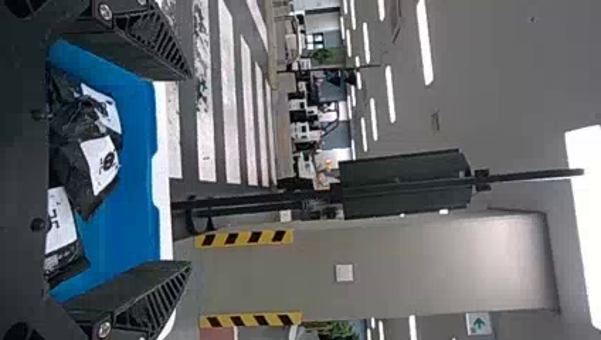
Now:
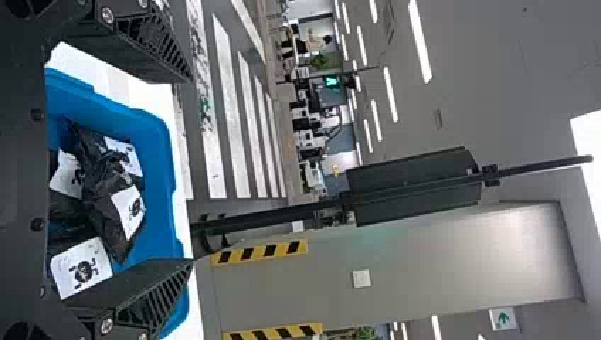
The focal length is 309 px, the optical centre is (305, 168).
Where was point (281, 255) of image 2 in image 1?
[265, 243]
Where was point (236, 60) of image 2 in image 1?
[237, 42]
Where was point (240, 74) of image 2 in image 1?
[240, 57]
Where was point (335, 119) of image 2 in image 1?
[332, 115]
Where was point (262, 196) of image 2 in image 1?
[253, 183]
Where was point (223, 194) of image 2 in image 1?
[212, 177]
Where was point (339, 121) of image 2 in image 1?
[336, 116]
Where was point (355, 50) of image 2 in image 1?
[359, 46]
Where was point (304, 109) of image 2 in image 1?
[302, 101]
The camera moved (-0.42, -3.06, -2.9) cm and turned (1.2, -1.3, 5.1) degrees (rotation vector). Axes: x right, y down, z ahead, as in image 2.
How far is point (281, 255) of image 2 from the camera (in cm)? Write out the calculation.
Same point in image 1: (265, 243)
Lens distortion: small
Without the rotation = (265, 243) rotated by (-1.2, 1.3, -5.1) degrees = (279, 253)
Parallax in x = 279 - 281 = -2 px, too small to triangulate
Estimated depth ≈ 245.1 cm
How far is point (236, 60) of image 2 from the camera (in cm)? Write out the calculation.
Same point in image 1: (237, 42)
Lens distortion: small
Without the rotation = (237, 42) rotated by (-1.2, 1.3, -5.1) degrees = (234, 56)
Parallax in y = 56 - 60 = -4 px, too small to triangulate
Estimated depth ≈ 437.6 cm
